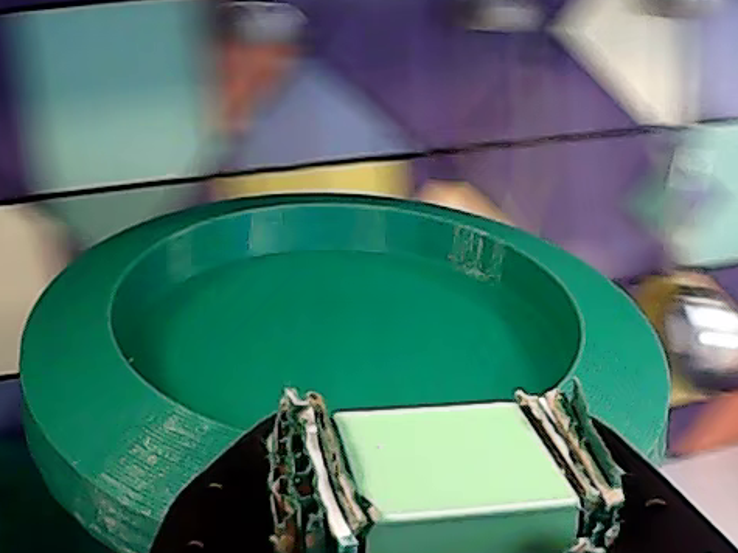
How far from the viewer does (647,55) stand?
0.409 meters

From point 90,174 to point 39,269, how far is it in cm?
3.9

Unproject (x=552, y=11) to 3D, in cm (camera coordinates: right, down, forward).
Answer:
(7.2, -10.4, 39.1)

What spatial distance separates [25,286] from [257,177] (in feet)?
0.304

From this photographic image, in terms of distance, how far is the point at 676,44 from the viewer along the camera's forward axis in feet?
1.347

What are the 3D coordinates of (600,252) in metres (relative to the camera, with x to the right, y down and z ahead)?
(0.100, -0.010, 0.436)

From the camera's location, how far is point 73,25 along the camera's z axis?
347 millimetres

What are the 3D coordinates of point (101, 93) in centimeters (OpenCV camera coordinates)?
(-9.4, -6.4, 35.7)

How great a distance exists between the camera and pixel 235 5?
1.181ft

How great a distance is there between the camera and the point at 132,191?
0.370 meters

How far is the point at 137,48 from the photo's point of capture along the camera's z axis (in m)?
0.356

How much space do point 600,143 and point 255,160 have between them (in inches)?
5.66

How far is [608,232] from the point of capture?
1.423 feet

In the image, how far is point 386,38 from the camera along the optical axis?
379 millimetres

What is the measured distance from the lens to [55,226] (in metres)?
0.366

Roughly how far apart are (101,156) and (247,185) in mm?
54

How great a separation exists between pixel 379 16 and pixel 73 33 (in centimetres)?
11.0

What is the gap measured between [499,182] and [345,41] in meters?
0.086
